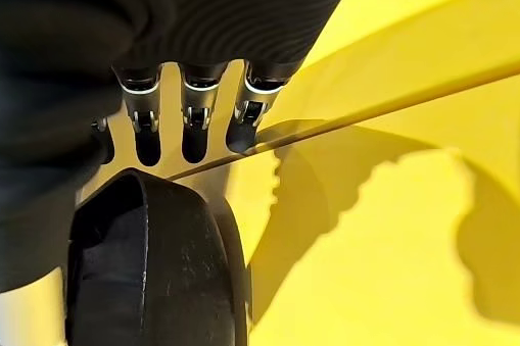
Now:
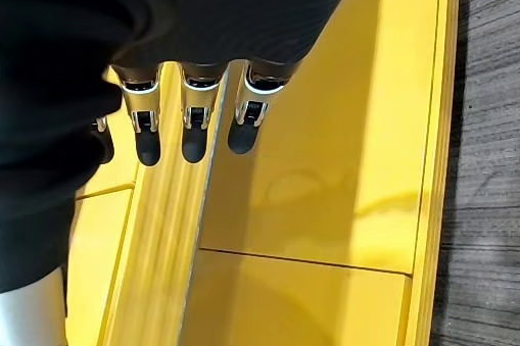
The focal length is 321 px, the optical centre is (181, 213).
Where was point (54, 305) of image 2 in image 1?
on the gripper
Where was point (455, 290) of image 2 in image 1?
out of view
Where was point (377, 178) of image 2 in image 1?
out of view
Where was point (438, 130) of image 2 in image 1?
out of view
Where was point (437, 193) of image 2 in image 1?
out of view
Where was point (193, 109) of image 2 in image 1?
on the gripper
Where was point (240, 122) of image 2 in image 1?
on the gripper
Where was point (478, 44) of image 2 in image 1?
out of view
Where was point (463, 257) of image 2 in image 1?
out of view
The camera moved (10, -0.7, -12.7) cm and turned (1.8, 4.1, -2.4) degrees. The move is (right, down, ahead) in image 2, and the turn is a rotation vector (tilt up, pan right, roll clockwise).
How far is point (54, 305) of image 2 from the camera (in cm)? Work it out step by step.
Same point in image 1: it moves with the camera, so can't triangulate
Estimated depth ≈ 7.6 cm
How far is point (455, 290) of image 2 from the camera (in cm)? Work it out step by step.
Same point in image 1: out of view, so can't triangulate
Estimated depth ≈ 44.4 cm
